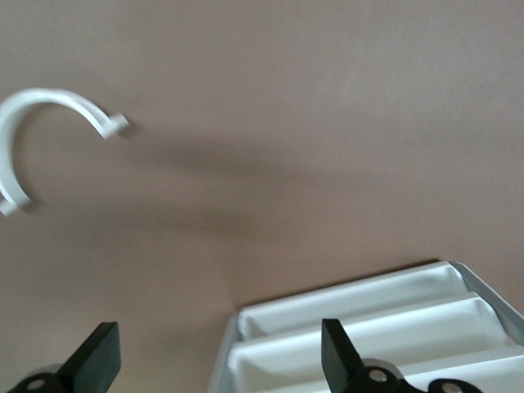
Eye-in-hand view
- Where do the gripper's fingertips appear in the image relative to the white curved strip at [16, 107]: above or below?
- In the image, the gripper's fingertips are below the white curved strip at [16, 107].
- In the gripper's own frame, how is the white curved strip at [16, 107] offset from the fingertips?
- You'd move 9.8 in to the left, 5.7 in up and 9.2 in forward.
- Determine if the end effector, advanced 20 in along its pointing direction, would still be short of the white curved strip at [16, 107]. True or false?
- false
